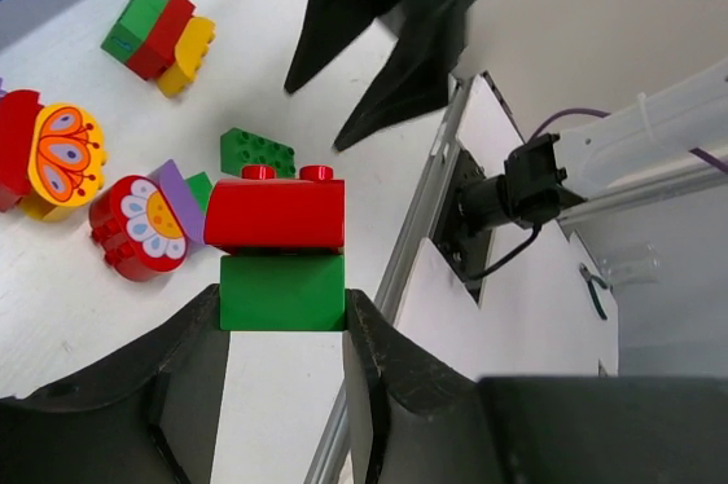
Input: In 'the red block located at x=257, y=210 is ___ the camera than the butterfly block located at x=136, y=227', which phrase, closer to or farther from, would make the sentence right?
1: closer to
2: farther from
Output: 1: closer to
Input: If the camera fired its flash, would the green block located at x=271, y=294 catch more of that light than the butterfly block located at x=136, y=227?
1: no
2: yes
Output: 2: yes
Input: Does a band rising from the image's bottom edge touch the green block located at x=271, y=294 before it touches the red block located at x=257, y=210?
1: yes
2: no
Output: 1: yes
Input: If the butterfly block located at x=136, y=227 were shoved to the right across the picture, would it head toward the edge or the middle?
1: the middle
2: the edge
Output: 1: the middle
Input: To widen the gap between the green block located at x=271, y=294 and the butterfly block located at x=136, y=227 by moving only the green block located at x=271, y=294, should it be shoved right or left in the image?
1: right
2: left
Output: 1: right
